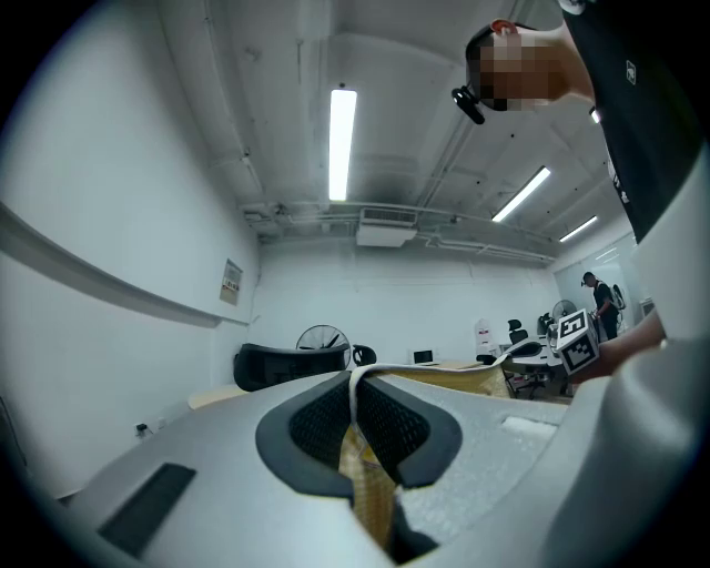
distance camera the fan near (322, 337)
2335 mm.

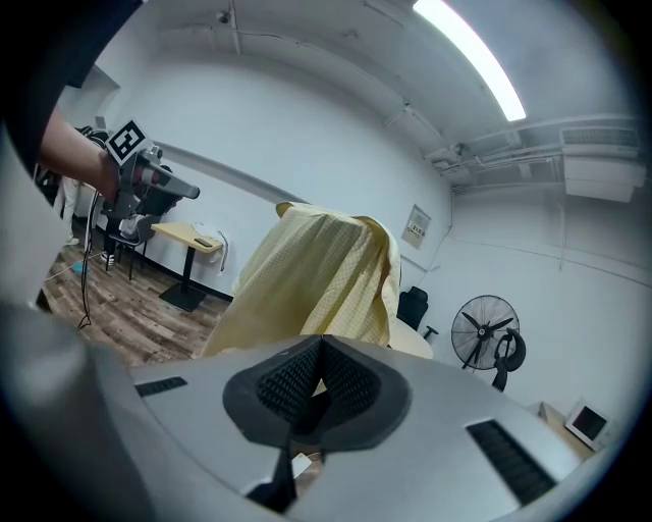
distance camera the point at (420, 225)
2100 mm.

